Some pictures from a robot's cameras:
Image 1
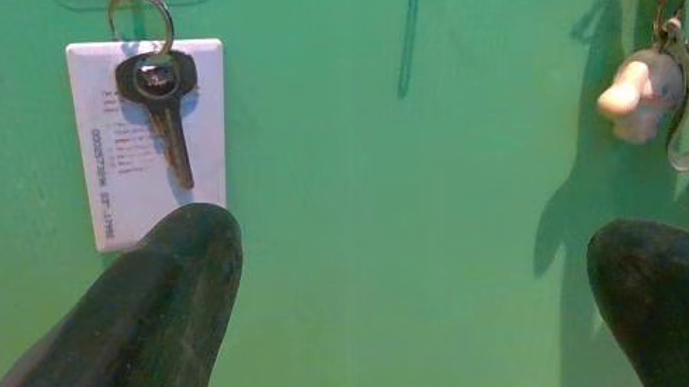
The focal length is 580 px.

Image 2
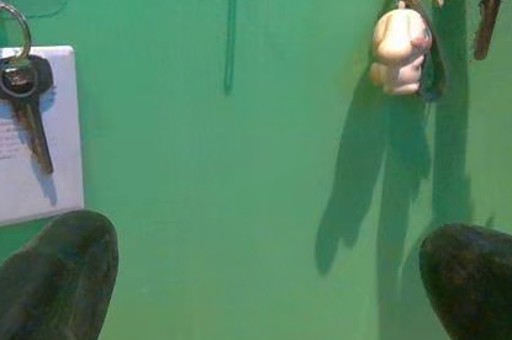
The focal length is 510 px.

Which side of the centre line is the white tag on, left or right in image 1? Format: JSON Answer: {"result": "left"}
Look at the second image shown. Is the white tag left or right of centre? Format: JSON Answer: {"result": "left"}
